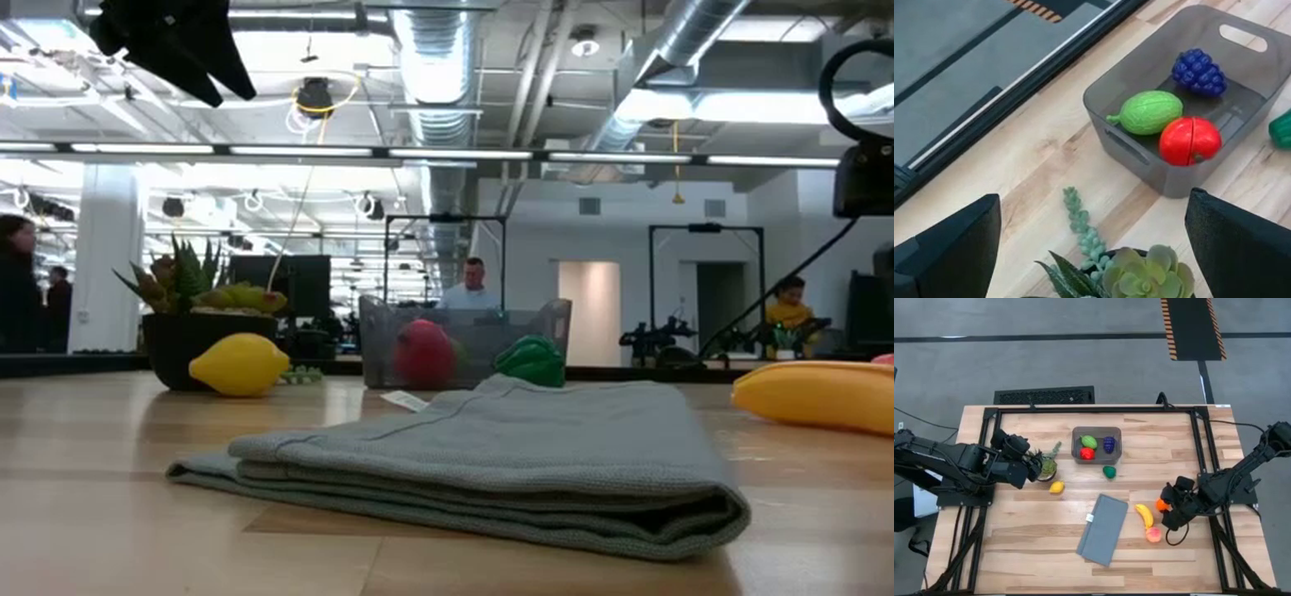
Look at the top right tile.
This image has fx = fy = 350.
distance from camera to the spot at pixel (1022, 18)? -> The spot at pixel (1022, 18) sits about 203.5 centimetres away.
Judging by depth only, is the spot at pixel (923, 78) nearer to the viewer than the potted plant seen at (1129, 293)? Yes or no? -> No
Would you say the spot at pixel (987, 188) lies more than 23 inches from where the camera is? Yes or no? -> No
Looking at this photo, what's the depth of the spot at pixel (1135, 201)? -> About 37.4 centimetres from the camera.
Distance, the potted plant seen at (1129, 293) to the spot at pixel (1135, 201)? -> That's roughly 13.4 centimetres.
